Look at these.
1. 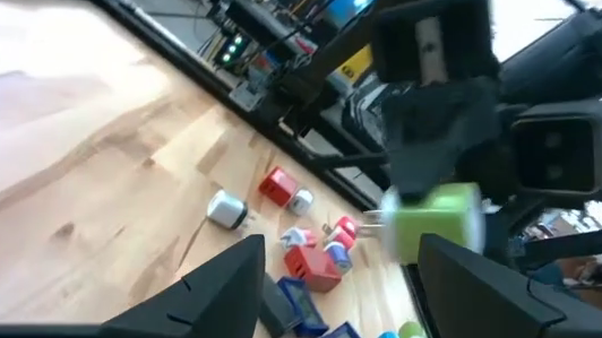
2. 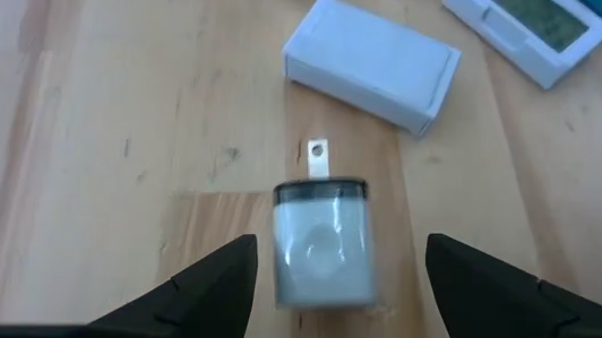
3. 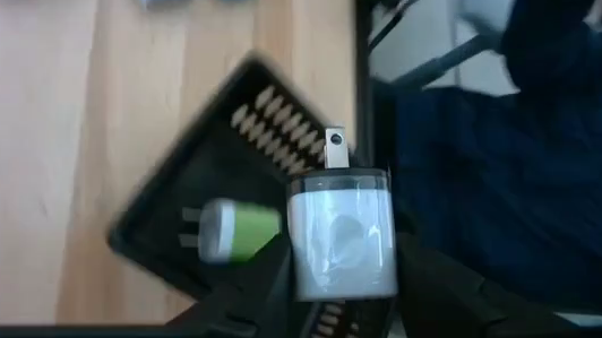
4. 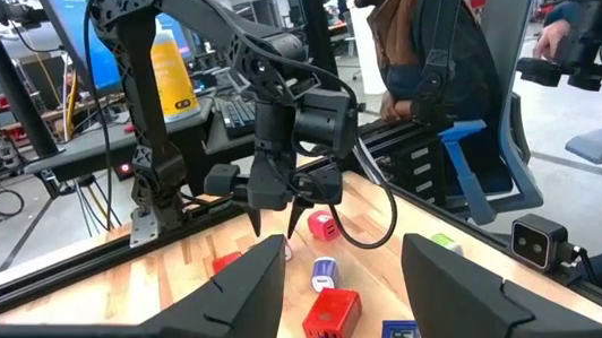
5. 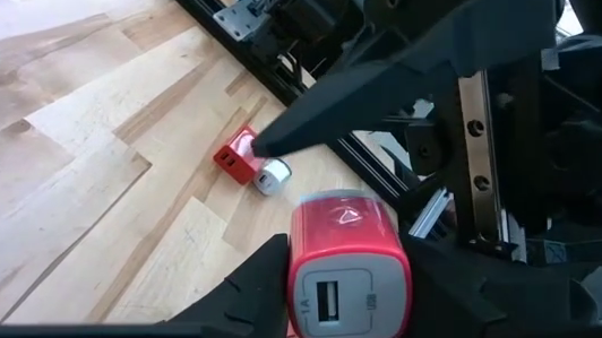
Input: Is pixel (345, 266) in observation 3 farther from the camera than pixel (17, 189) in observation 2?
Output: Nope.
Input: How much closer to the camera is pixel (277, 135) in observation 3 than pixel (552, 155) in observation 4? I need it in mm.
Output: 2033 mm.
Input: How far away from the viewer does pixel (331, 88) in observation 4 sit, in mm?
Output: 453 mm.
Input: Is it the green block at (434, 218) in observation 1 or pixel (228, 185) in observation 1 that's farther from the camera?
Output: Pixel (228, 185) in observation 1.
